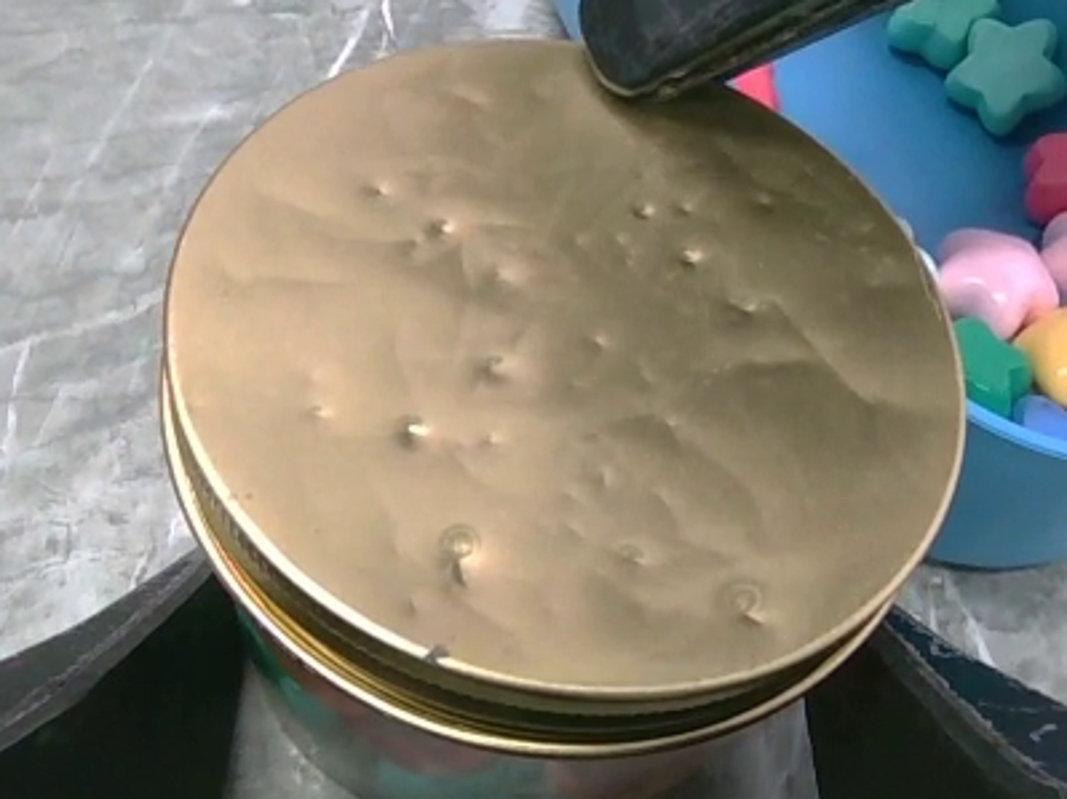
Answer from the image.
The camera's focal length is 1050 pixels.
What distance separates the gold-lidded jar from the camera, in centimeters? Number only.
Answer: 9.9
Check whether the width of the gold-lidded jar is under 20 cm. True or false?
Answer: true
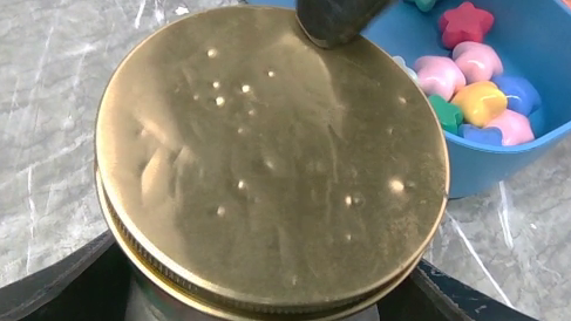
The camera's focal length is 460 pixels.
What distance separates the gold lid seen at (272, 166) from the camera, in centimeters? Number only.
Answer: 10.0
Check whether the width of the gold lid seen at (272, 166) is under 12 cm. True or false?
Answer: true
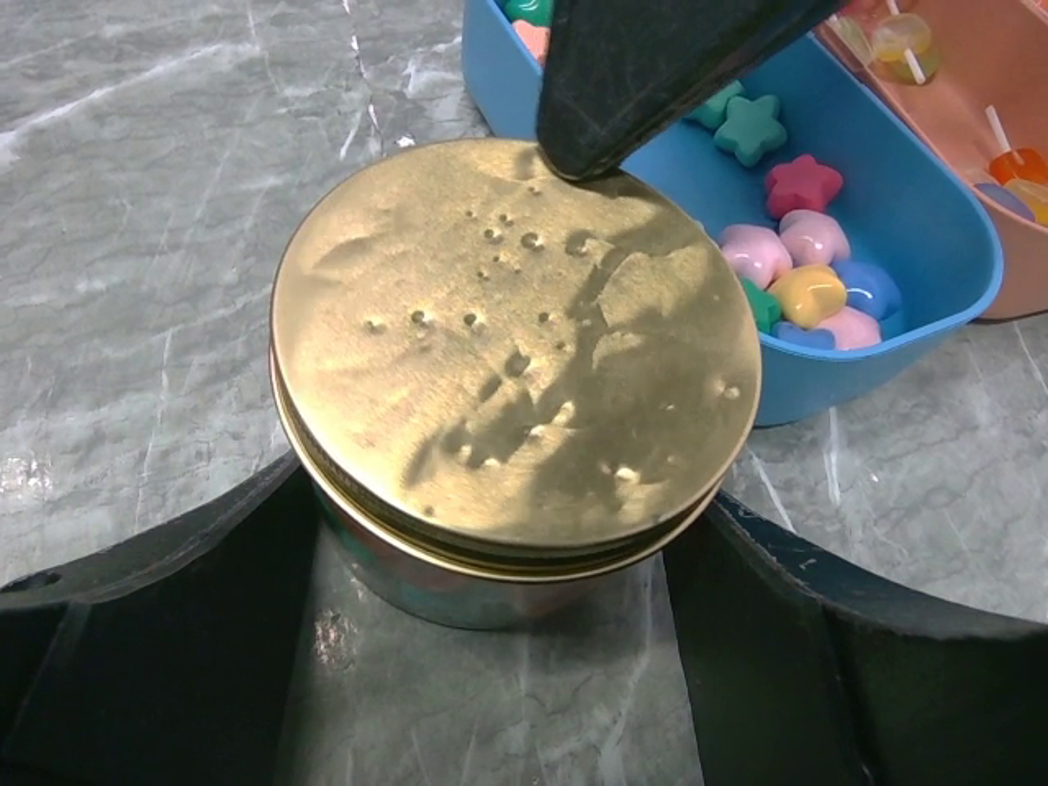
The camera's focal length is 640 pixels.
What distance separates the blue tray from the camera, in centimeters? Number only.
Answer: 19.3
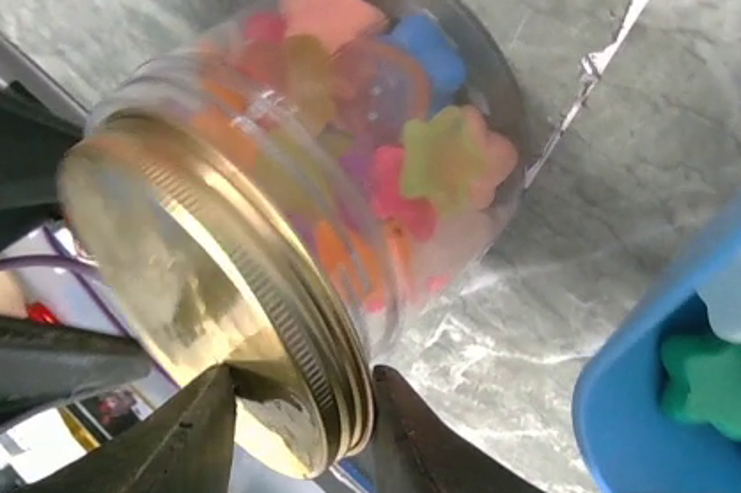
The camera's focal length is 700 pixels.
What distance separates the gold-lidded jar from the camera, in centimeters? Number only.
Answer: 11.5
